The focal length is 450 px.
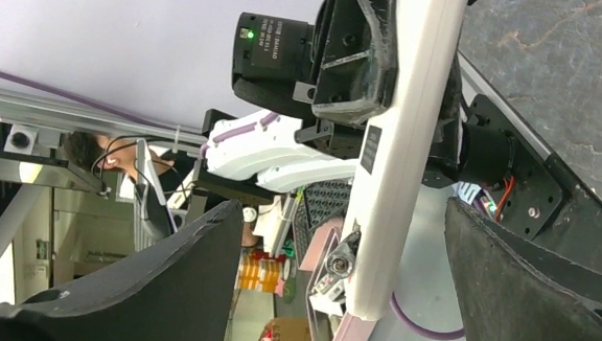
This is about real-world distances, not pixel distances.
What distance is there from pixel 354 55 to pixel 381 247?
9.1 cm

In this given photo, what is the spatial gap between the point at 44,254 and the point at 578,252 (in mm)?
5283

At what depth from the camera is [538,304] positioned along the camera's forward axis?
7.2 centimetres

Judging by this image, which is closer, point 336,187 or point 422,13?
point 422,13

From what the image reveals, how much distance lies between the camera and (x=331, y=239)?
2.758 feet

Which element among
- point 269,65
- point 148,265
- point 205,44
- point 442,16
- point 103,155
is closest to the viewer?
point 148,265

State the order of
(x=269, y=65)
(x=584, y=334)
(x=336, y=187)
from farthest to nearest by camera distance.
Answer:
(x=336, y=187), (x=269, y=65), (x=584, y=334)

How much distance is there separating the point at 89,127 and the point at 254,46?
0.529 m

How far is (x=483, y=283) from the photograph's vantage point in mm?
102

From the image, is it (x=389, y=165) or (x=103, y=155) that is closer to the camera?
(x=389, y=165)

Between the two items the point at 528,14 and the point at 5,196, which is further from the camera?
the point at 5,196

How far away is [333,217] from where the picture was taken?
92.4 centimetres

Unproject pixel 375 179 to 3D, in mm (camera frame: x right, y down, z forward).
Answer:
(26, 3, 154)

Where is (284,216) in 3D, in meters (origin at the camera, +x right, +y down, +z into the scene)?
(-0.044, 0.134, 1.356)

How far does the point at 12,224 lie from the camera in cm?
442.2

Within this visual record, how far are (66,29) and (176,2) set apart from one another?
6.37 inches

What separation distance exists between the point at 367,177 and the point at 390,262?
33 millimetres

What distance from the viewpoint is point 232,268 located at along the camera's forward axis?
0.446 feet

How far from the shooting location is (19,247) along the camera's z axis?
4500mm

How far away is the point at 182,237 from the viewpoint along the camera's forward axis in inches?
4.41

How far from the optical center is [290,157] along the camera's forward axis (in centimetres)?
46.7

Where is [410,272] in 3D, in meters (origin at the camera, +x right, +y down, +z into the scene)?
(0.158, 0.146, 0.641)

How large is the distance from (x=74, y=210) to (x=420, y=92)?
5.436 meters
